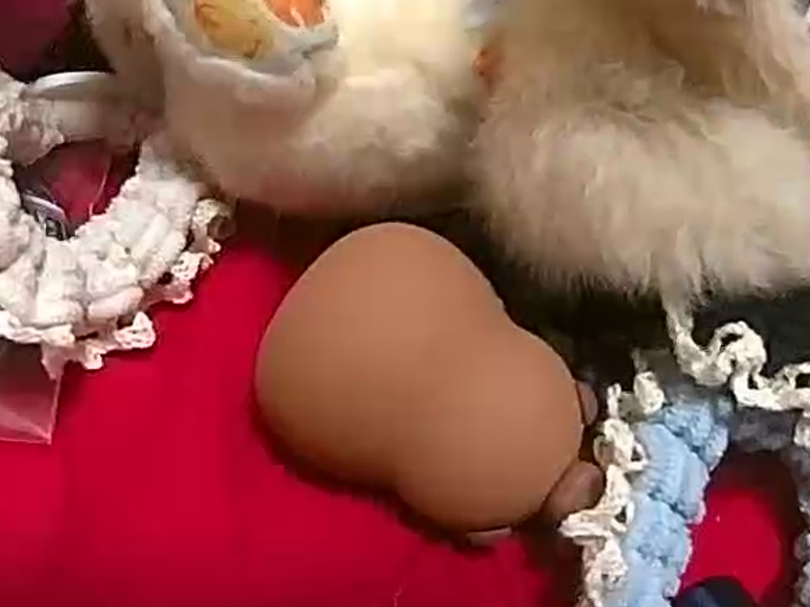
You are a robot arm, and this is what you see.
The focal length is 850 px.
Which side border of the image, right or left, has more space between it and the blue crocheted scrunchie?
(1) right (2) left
2
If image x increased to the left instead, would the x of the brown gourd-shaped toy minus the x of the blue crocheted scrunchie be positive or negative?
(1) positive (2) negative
1
